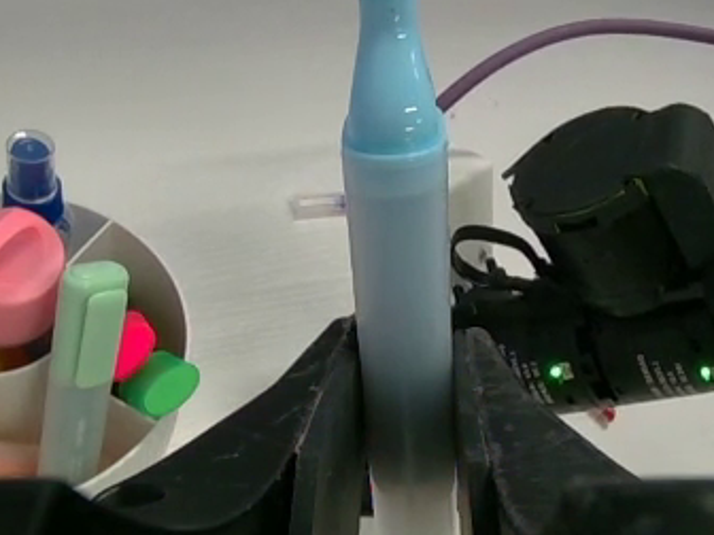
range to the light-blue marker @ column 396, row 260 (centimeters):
11.5
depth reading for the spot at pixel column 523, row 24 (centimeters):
72.6
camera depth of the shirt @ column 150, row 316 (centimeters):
No shirt in view
